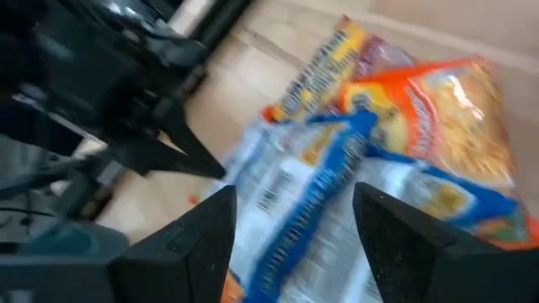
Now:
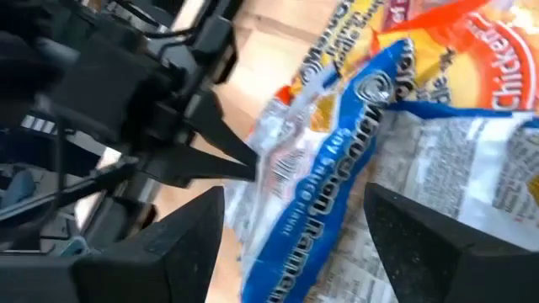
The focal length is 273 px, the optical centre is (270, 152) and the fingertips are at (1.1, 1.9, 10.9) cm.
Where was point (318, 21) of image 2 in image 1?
[306, 50]
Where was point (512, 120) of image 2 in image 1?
[411, 167]
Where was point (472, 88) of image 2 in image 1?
[400, 138]
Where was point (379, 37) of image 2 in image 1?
[347, 85]
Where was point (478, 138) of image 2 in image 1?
[387, 176]
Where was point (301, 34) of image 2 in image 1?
[289, 59]
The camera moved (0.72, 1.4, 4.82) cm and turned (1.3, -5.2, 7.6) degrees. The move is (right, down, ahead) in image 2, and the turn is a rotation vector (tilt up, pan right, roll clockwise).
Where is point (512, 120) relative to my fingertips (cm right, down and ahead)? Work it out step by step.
Match in image 1: (411, 167)
Lens distortion: small
Corrected for the turn = (411, 167) rotated by (-1.3, 5.2, -7.6) degrees = (445, 153)
Shift in x = 445 - 512 = -67 px
Pixels from centre = 445 - 270 = 175 px
Depth = (focal length * move right - pixels from centre * move ahead) / shift = (273 * 0.72 - 175 * 4.82) / (-67) = (196.56 - 843.5) / (-67) = -646.94 / (-67) = 9.7 cm
Right of the camera = (x - centre x) * depth / focal length = (512 - 270) * 9.7 / 273 = 8.6 cm
Down from the camera = (y - centre y) * depth / focal length = (120 - 152) * 9.7 / 273 = -1.1 cm
Offset = (right, down, depth) - fingertips = (8.6, -1.1, 9.7) - (1.1, 1.9, 10.9) = (7.5, -3.0, -1.2) cm
Between the fingers? no
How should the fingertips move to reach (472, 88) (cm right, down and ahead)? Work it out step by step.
Match in image 1: (400, 138)
Lens distortion: small
Corrected for the turn = (400, 138) rotated by (-1.3, 5.2, -7.6) degrees = (429, 124)
Shift in x = 429 - 472 = -43 px
Pixels from centre = 429 - 270 = 159 px
Depth = (focal length * move right - pixels from centre * move ahead) / shift = (273 * 0.72 - 159 * 4.82) / (-43) = (196.56 - 766.38) / (-43) = -569.82 / (-43) = 13.3 cm
Right of the camera = (x - centre x) * depth / focal length = (472 - 270) * 13.3 / 273 = 9.8 cm
Down from the camera = (y - centre y) * depth / focal length = (88 - 152) * 13.3 / 273 = -3.1 cm
Offset = (right, down, depth) - fingertips = (9.8, -3.1, 13.3) - (1.1, 1.9, 10.9) = (8.7, -5.0, 2.4) cm
Between the fingers? no
